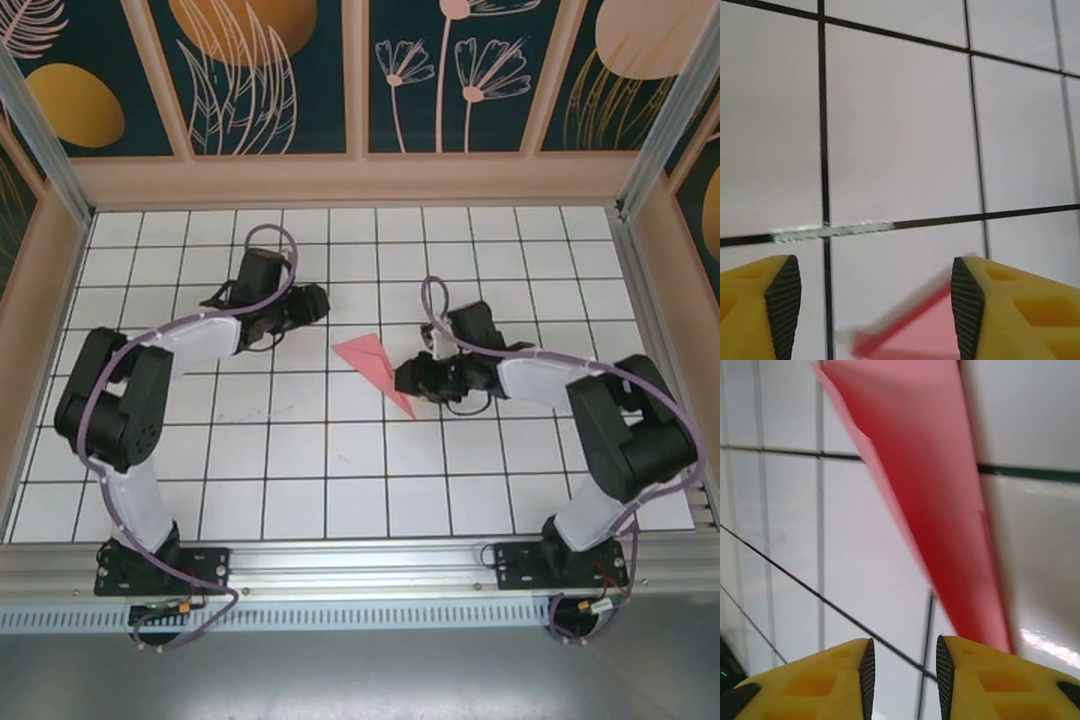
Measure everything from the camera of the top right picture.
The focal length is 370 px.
- jaw tip to the paper plane seen at (915, 334) distance: 10.6 cm
